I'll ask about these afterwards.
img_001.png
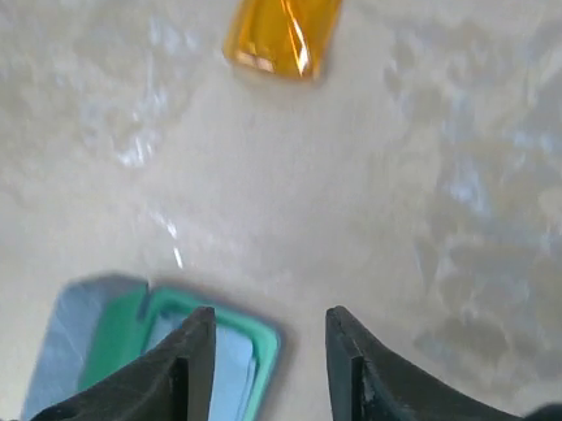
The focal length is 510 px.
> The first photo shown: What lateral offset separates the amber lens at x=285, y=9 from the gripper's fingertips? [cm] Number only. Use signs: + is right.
0.6
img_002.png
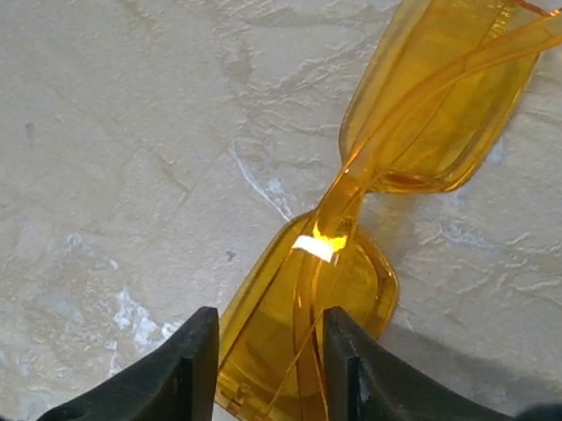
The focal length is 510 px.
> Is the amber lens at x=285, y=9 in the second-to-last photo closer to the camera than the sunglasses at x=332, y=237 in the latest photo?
No.
